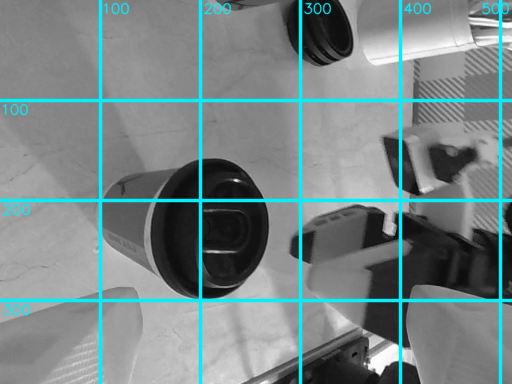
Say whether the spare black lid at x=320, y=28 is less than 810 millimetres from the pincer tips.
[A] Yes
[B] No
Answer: [A] Yes
